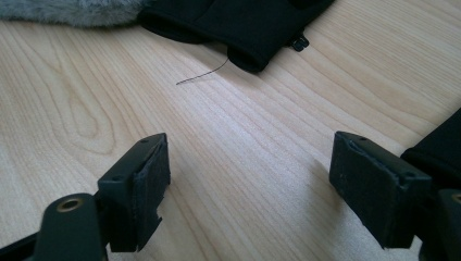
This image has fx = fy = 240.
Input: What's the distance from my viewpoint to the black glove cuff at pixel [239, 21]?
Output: ~13.6 cm
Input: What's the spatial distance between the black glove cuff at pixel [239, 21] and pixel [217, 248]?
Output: ~11.8 cm
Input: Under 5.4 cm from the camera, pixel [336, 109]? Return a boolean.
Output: false
